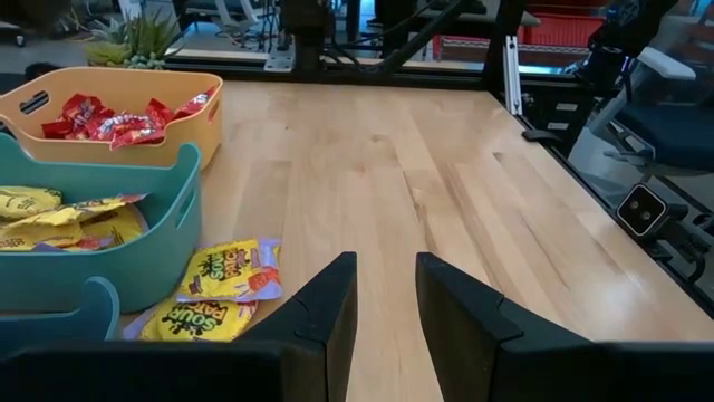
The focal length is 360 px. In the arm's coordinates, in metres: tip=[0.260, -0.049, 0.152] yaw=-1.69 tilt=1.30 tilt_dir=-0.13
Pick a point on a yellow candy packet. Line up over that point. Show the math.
Yellow candy packet: at (231, 271)
Spot straight below the gripper: below the picture
Offset right in the picture: about -0.107 m
Offset up in the picture: about 0.131 m
Picture right, in the arm's axes = (cos(yaw), sin(yaw)) = (cos(-1.69), sin(-1.69)) = (-0.119, -0.993)
Picture up, in the arm's axes = (-sin(yaw), cos(yaw)) = (0.993, -0.119)
Move = offset right * picture right + offset up * picture up = -0.107 * (-0.119, -0.993) + 0.131 * (0.993, -0.119) = (0.143, 0.091) m
New position = tip + move = (0.260, -0.049) + (0.143, 0.091) = (0.403, 0.042) m
Distance to move = sqrt(0.143^2 + 0.091^2) = 0.169 m
Lined up before moving (within 0.02 m)? 0.169 >= 0.02, so no
